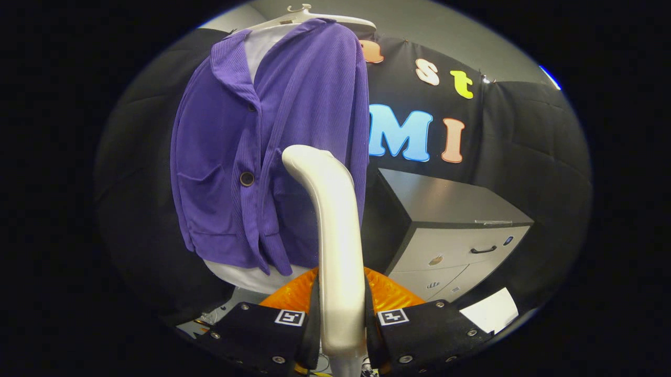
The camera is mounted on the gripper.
Input: Give an estimate of the distance between the garment steamer at pixel 335,235 and the purple corduroy jacket at pixel 262,157.
Output: approximately 162 mm
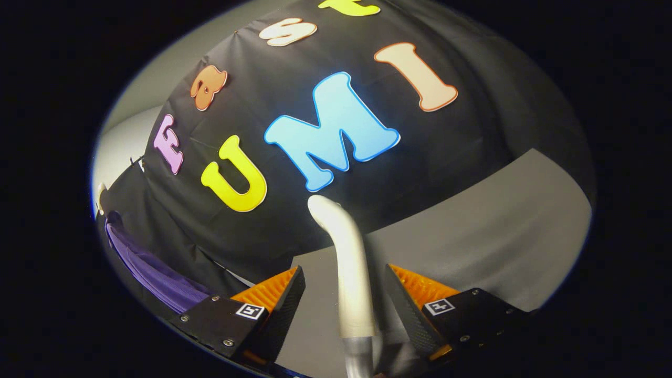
Input: Give an estimate of the distance between the point at 469,195 and the point at 198,199.
Output: approximately 1012 mm
